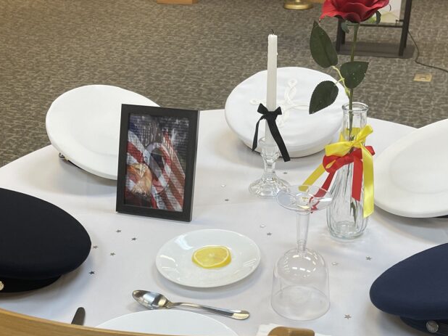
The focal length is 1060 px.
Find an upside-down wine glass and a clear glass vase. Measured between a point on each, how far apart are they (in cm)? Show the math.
Upside-down wine glass: pixel (301, 260), depth: about 158.7 cm
Clear glass vase: pixel (342, 183), depth: about 170.2 cm
Difference across the image: about 14.1 cm
Depth difference = 170.2 - 158.7 = 11.5 cm
Total distance = sqrt(difference across the image^2 + depth difference^2) = sqrt(14.1^2 + 11.5^2) = 18.2 cm
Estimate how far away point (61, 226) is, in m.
1.661
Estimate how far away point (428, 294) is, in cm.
144.6
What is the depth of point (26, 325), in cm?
115.4
